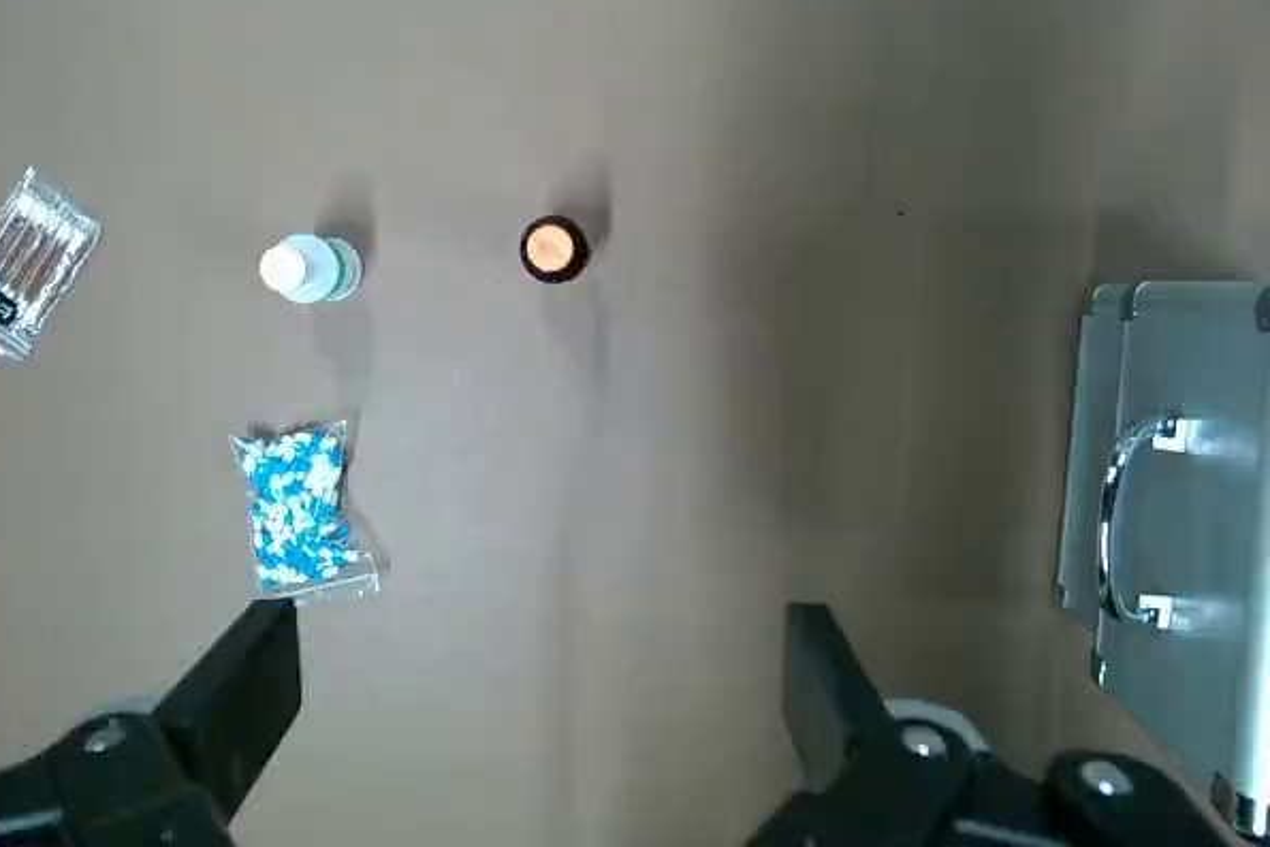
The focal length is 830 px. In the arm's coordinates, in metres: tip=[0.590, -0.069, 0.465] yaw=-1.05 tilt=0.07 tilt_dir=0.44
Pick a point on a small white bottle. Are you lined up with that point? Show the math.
Small white bottle: at (310, 269)
Going straight down, the gripper lands at: (586, 379)
Error right in the picture ≈ -0.177 m
Error up in the picture ≈ 0.080 m
Picture right, in the arm's axes = (cos(yaw), sin(yaw)) = (cos(-1.05), sin(-1.05)) = (0.498, -0.867)
Picture up, in the arm's axes = (-sin(yaw), cos(yaw)) = (0.867, 0.498)
Move = error right * picture right + error up * picture up = -0.177 * (0.498, -0.867) + 0.080 * (0.867, 0.498) = (-0.019, 0.193) m
New position = tip + move = (0.590, -0.069) + (-0.019, 0.193) = (0.571, 0.124) m
Length of the move = sqrt((-0.019)^2 + 0.193^2) = 0.194 m
Lined up (within 0.02 m)? 0.194 >= 0.02, so no
